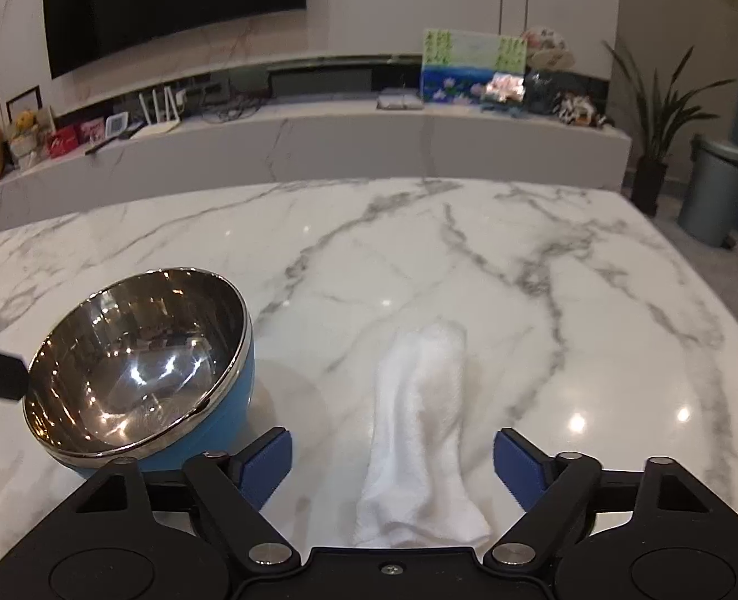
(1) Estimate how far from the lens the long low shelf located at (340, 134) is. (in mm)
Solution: Approximately 1346 mm.
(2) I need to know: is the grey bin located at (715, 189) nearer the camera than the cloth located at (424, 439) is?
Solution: No
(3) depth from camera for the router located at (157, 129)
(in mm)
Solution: Approximately 1394 mm.
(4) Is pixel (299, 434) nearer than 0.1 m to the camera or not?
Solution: No
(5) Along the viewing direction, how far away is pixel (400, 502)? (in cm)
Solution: 15.4 cm.
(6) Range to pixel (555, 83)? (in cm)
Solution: 133.6 cm, roughly.
